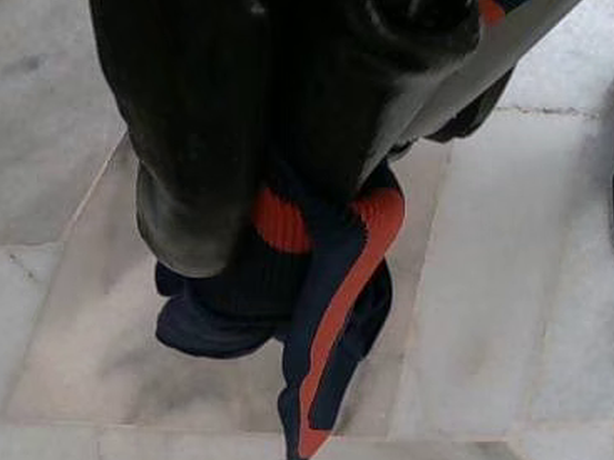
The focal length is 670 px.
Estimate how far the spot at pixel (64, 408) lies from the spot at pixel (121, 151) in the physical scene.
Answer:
approx. 23.8 cm
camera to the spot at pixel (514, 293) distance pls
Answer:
approx. 59.9 cm
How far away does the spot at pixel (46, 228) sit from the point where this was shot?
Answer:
approx. 58.1 cm
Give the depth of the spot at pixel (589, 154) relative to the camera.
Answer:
approx. 60.6 cm
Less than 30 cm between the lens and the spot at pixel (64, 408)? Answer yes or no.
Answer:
no
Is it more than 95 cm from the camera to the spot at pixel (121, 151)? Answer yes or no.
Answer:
no
